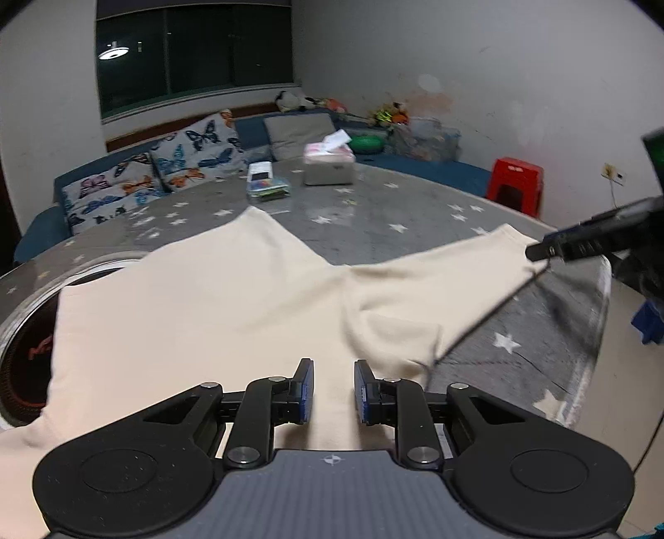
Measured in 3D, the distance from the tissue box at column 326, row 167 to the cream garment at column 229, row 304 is 345 millimetres.
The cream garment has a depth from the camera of 250 millimetres.
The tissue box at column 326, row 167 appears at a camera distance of 502 millimetres.
